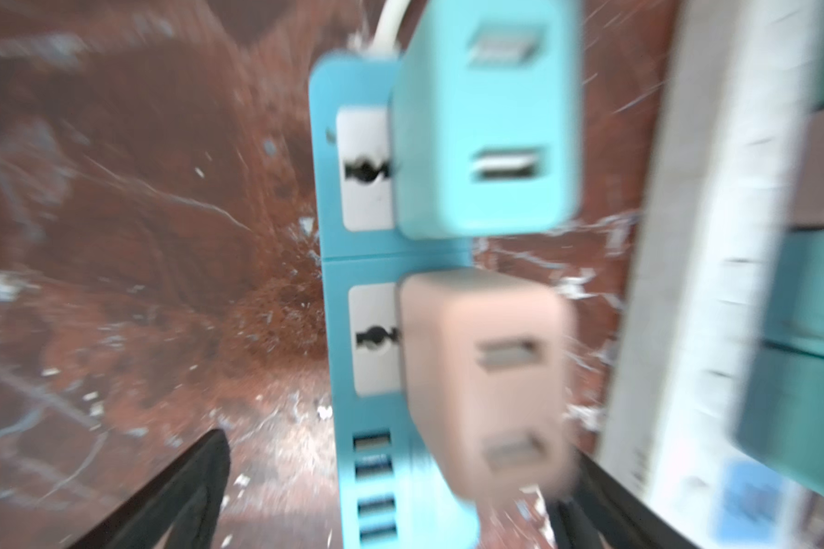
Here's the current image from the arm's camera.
To line up with the beige-pink plug, the gripper must shift right.
Measured from the fingertips, the blue power strip at column 401, row 509 is 3 centimetres away.
Looking through the camera, the beige-pink plug is about 6 centimetres away.
